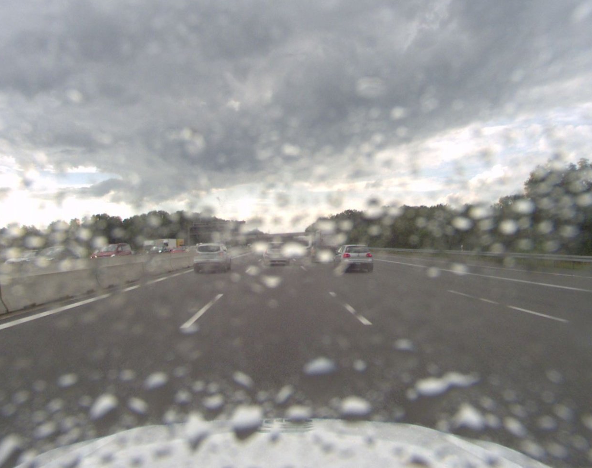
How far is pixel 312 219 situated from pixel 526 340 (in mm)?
59971

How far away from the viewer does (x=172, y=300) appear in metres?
12.9

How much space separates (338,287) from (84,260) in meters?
16.7

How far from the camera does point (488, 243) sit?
62.1m

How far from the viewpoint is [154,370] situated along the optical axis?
222 inches

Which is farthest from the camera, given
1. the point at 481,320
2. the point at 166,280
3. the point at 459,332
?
the point at 166,280

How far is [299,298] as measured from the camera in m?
13.1

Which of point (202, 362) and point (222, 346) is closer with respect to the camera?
point (202, 362)

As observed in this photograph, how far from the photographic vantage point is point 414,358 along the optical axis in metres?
6.24

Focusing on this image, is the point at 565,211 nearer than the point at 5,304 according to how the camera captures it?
No

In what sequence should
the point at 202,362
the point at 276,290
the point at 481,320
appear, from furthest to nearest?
1. the point at 276,290
2. the point at 481,320
3. the point at 202,362

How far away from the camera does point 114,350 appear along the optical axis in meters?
6.73

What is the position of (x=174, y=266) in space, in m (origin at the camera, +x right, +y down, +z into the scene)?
(-7.90, 2.10, 29.33)

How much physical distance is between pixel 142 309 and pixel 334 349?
623 cm

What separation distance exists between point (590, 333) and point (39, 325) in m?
9.94

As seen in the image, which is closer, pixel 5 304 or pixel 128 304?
pixel 5 304

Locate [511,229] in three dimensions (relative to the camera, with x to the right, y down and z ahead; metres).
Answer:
(25.34, -0.46, 57.32)

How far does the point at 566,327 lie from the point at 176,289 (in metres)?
11.8

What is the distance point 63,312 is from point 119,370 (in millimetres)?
6103

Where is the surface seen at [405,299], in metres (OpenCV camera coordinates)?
(2.89, 1.74, 12.69)

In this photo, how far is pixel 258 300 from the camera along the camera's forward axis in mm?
12743

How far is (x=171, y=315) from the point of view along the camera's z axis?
33.0ft

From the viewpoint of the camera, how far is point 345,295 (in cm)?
1402
